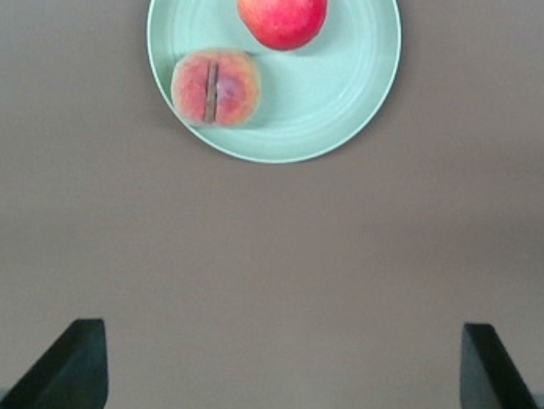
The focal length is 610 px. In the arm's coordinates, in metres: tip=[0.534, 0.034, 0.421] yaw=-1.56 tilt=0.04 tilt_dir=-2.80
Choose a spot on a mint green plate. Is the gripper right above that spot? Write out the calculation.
Mint green plate: at (327, 88)
Where the gripper would land: (307, 111)
Gap right in the picture ≈ 0.019 m
Gap up in the picture ≈ 0.020 m
Picture right, in the arm's axes = (cos(yaw), sin(yaw)) = (cos(-1.56), sin(-1.56)) = (0.011, -1.000)
Picture up, in the arm's axes = (-sin(yaw), cos(yaw)) = (1.000, 0.011)
Move = gap right × picture right + gap up × picture up = 0.019 × (0.011, -1.000) + 0.020 × (1.000, 0.011) = (0.020, -0.019) m
Goal = tip + move = (0.534, 0.034) + (0.020, -0.019) = (0.554, 0.015) m
Distance to move = √(0.020² + (-0.019)²) = 0.028 m
Lined up (within 0.02 m)? 0.028 ≥ 0.02, so no
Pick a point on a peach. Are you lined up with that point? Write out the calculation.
Peach: at (216, 82)
Where the gripper would land: (307, 111)
Gap right in the picture ≈ -0.075 m
Gap up in the picture ≈ 0.033 m
Picture right, in the arm's axes = (cos(yaw), sin(yaw)) = (cos(-1.56), sin(-1.56)) = (0.011, -1.000)
Picture up, in the arm's axes = (-sin(yaw), cos(yaw)) = (1.000, 0.011)
Move = gap right × picture right + gap up × picture up = -0.075 × (0.011, -1.000) + 0.033 × (1.000, 0.011) = (0.032, 0.075) m
Goal = tip + move = (0.534, 0.034) + (0.032, 0.075) = (0.566, 0.109) m
Distance to move = √(0.032² + 0.075²) = 0.082 m
Lined up (within 0.02 m)? 0.082 ≥ 0.02, so no
